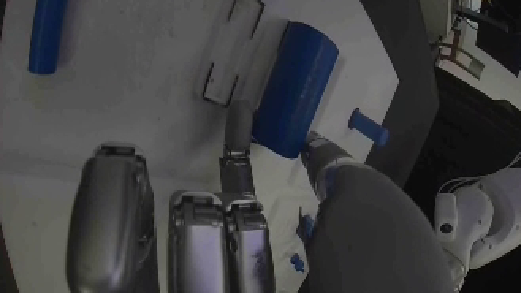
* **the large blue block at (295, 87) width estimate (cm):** 3.4
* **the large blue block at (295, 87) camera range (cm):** 11.9
